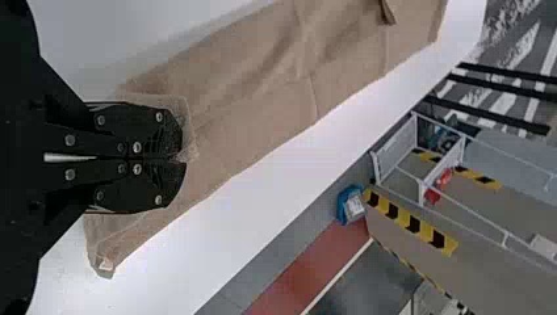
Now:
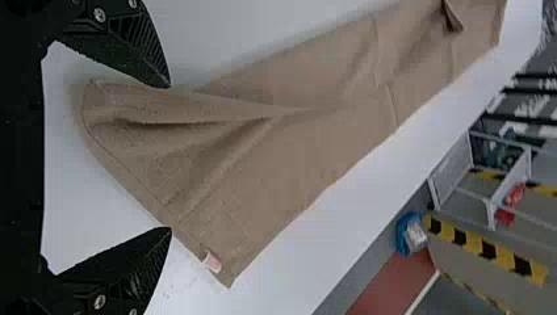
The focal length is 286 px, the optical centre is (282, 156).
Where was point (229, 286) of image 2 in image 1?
[110, 279]
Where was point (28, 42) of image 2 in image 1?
out of view
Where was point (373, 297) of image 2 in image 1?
[309, 260]
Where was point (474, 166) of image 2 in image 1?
[417, 146]
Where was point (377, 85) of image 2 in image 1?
[297, 74]
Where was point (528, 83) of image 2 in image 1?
[477, 74]
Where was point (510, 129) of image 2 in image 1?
[453, 116]
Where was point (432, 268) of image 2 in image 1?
[367, 236]
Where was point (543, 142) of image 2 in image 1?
[478, 131]
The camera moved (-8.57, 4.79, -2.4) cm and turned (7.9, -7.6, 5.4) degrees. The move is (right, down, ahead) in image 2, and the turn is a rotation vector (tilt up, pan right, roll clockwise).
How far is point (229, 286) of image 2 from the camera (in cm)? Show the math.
Match in image 1: (110, 279)
Lens distortion: small
Corrected for the turn = (110, 279) rotated by (-7.9, 7.6, -5.4) degrees = (162, 333)
Disparity in x = 162 − 229 = -67 px
Pixels from centre = 162 − 282 = -120 px
Depth = (focal length × move right − pixels from centre × move ahead) / disparity = (286 × (-8.57) − (-120) × (-2.4)) / (-67) = (-2451.02 − 288) / (-67) = -2739.02 / (-67) = 40.9 cm
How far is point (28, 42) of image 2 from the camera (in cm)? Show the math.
Match in image 1: out of view, so can't triangulate
Depth ≈ 9.4 cm
